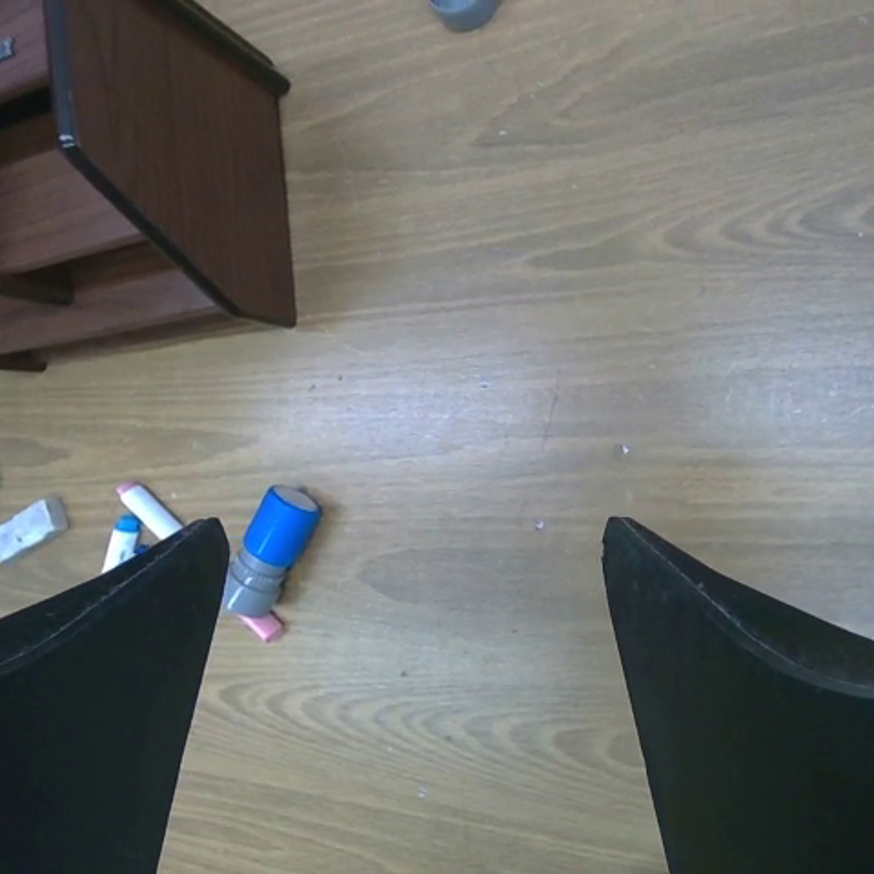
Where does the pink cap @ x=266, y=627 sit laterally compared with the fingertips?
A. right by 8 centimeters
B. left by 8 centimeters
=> B
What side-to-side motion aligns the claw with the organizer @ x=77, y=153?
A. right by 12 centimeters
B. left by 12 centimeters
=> B
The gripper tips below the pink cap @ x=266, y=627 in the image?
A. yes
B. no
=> B
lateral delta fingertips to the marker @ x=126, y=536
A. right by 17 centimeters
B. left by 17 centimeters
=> B
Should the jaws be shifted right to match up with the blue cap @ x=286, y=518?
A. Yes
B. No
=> B
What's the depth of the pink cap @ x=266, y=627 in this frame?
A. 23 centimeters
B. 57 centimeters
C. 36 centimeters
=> C
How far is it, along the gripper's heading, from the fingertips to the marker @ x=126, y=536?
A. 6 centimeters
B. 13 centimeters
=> B
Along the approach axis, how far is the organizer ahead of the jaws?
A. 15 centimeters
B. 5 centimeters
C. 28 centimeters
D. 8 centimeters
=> A
